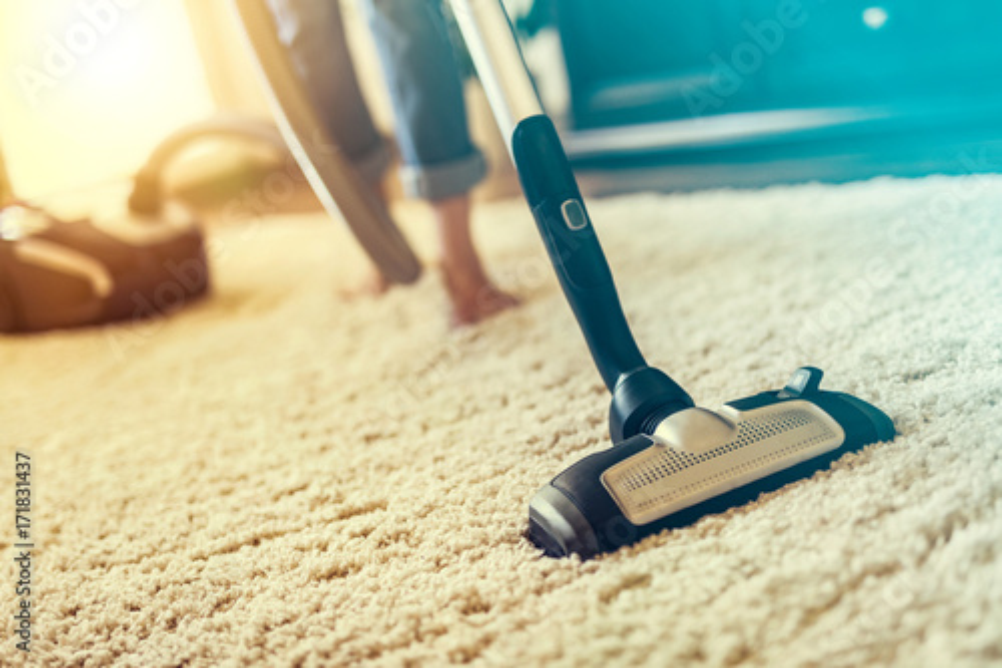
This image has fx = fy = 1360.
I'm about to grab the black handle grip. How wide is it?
3.8cm.
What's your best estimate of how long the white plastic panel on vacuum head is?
15.8cm.
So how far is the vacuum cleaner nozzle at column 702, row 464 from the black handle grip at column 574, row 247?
18.5cm.
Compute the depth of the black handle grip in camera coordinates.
98.7cm.
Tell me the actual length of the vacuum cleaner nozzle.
24.7cm.
